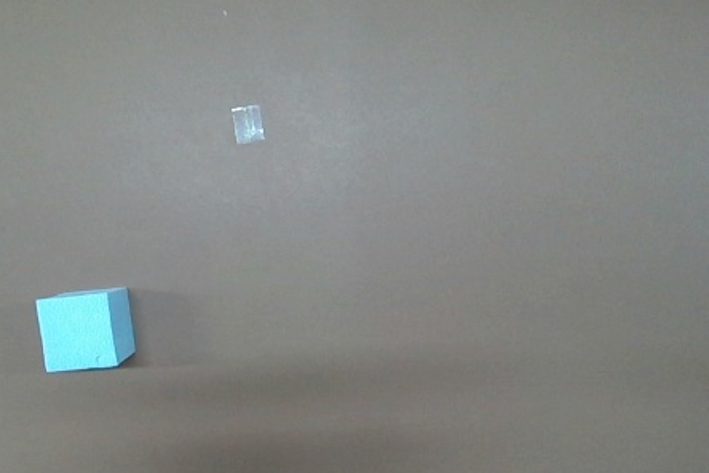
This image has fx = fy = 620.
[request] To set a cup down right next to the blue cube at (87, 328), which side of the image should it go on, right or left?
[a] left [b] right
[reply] a
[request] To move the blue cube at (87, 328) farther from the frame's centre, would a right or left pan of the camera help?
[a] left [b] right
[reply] b
